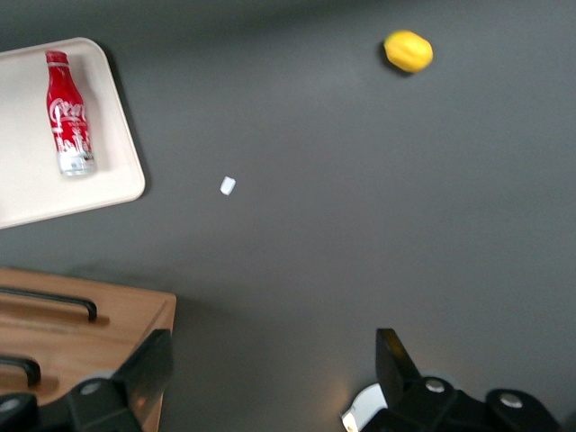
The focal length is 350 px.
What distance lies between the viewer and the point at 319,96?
0.608m

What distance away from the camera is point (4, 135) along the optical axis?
1.924 ft

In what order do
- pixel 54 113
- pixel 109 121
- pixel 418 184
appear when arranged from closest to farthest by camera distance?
1. pixel 54 113
2. pixel 109 121
3. pixel 418 184

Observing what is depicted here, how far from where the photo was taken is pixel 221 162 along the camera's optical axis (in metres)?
0.621

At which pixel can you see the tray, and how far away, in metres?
(35, 193), 0.611 metres

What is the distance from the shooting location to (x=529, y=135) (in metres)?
0.649

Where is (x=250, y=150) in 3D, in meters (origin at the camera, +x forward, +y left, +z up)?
(0.620, 0.074, 0.118)

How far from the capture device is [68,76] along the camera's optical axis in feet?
1.791

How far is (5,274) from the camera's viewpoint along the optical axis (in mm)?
600

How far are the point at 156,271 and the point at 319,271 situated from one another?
311 millimetres

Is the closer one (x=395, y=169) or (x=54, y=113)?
(x=54, y=113)

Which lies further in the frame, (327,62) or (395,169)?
(395,169)

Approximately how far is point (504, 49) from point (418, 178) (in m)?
0.268

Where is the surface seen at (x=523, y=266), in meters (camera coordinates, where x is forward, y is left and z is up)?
(0.709, -0.477, -0.104)

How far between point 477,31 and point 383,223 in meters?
0.376

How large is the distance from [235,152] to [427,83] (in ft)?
1.197

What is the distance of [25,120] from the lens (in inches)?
22.99

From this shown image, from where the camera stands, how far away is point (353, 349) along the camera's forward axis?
72.3 cm
